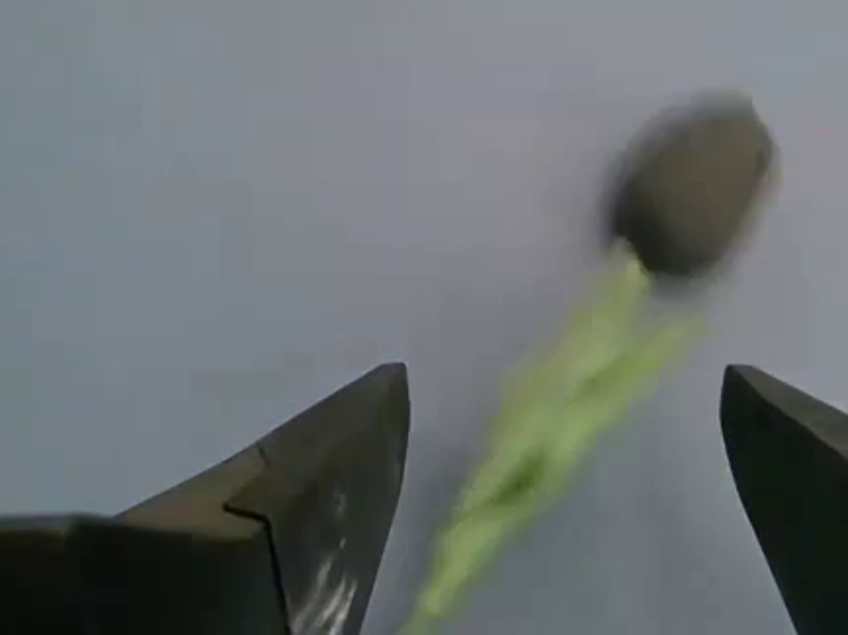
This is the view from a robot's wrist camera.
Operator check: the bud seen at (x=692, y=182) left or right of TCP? Going by the photo, right.
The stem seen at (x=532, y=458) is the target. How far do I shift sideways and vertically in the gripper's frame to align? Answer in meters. Move the gripper 0.005 m left and 0.040 m down.
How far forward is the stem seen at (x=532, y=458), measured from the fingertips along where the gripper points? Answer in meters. The stem seen at (x=532, y=458): 0.037 m.
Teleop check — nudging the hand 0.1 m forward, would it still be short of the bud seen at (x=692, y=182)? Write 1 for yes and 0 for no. 0
